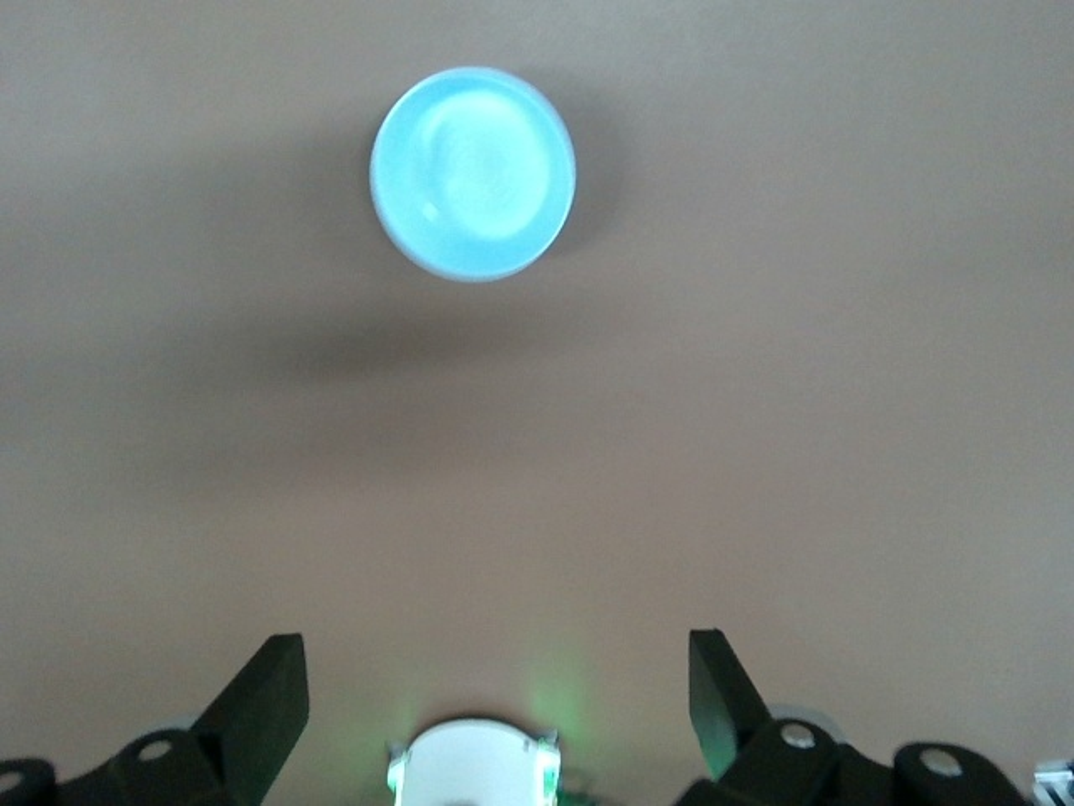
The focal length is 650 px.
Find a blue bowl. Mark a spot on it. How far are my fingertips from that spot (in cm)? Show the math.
Where the fingertips would meet: at (498, 642), depth ≈ 16.4 cm
Blue bowl: at (472, 167), depth ≈ 42.1 cm
Forward = object depth − fingertip depth = 42.1 − 16.4 = 25.7 cm
Right of the fingertips ≈ -3.4 cm
Down from the fingertips ≈ -21.5 cm
Total distance = √(forward² + right² + down²) = √(25.7² + (-3.4)² + (-21.5)²) = 33.7 cm
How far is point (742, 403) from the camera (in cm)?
51.2
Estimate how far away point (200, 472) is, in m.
0.53
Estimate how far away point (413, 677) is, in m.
0.66
